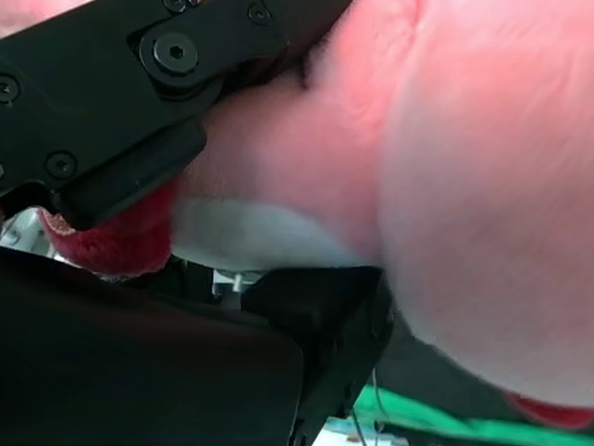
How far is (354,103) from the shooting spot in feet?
0.321

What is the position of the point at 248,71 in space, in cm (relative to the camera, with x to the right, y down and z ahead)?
(-0.9, -2.7, 9.3)

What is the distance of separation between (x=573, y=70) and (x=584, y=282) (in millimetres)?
34

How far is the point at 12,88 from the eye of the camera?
0.226 ft

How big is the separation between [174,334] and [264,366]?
16 millimetres

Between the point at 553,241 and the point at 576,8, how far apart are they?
37mm

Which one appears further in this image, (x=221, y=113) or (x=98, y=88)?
(x=221, y=113)

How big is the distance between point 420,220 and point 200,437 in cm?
5.1

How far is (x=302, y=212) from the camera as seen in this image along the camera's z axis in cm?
10.3

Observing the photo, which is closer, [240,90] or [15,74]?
[15,74]

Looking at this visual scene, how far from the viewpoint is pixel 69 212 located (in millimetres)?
75

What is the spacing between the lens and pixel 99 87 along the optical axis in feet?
0.246

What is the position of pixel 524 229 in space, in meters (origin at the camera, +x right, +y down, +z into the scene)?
(0.037, 0.001, 0.083)

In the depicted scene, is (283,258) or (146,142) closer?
(146,142)

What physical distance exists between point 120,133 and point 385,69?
0.050 m

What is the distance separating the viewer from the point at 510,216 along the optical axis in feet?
0.273

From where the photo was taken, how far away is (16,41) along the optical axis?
0.070 m

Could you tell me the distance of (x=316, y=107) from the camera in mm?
100

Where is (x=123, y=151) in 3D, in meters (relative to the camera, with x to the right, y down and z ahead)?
(-0.025, -0.010, 0.077)

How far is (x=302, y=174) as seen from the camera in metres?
0.101
